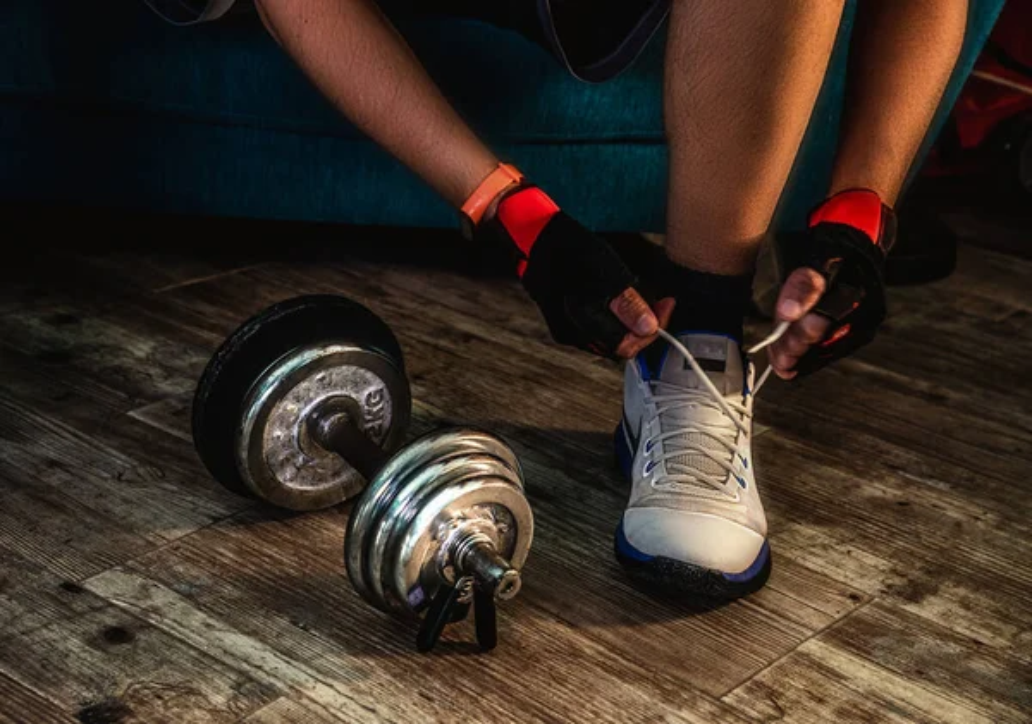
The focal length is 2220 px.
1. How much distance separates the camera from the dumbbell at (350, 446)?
1.59 m.
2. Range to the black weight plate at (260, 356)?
1.58 m.
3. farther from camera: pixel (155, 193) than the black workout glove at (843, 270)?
Yes.
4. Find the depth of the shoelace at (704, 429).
1.69 m.
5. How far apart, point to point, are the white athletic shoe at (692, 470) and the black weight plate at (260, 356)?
0.33 m.
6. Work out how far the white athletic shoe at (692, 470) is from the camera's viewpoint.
1.66 m.
